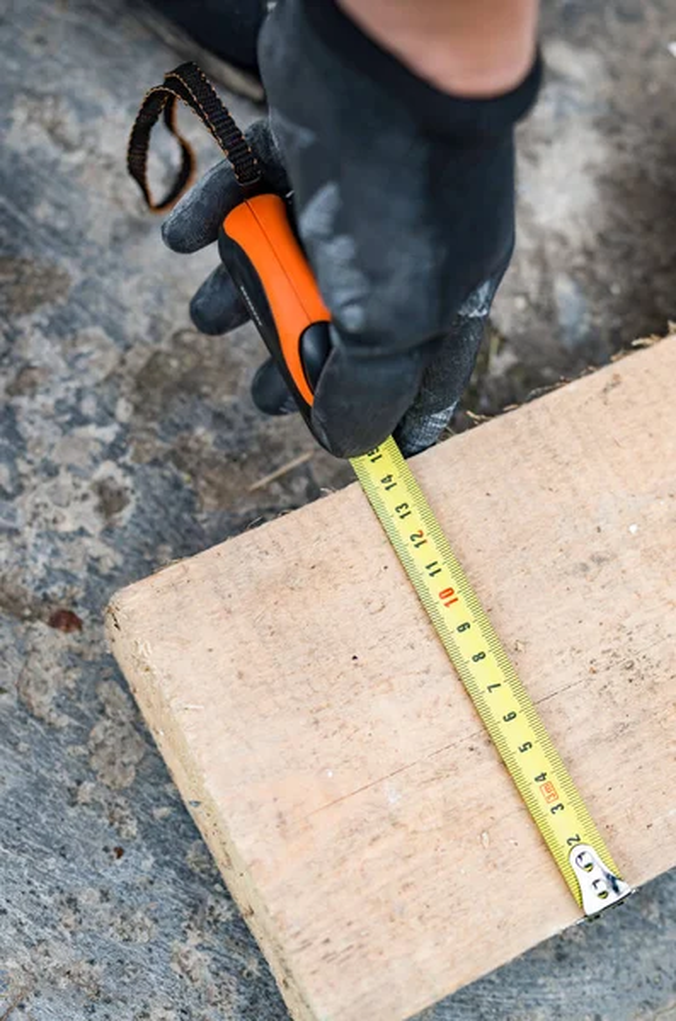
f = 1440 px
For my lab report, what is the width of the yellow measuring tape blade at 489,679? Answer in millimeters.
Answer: approx. 15mm
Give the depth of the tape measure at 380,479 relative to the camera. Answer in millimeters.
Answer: approx. 438mm
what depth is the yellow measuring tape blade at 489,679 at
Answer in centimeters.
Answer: approx. 41.8cm
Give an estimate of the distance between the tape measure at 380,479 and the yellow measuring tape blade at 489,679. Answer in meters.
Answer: approx. 0.069m
